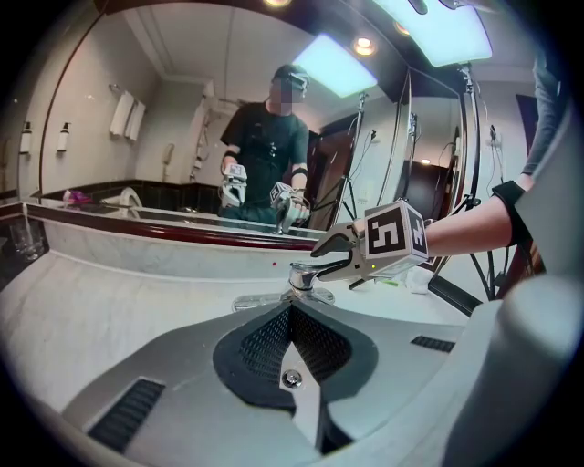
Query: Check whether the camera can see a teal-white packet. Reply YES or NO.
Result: NO
Query: How far does the camera sit from the faucet in cm? It may not be in the frame, in which case answer can't see it.
Result: 26.7
Query: Guess how far the point at column 338, row 238 is from the lens. Report lengths in cm.
Result: 25.1
Query: Out of the point at column 171, row 200 and the point at column 166, row 241, which is closer in?
Result: point at column 166, row 241
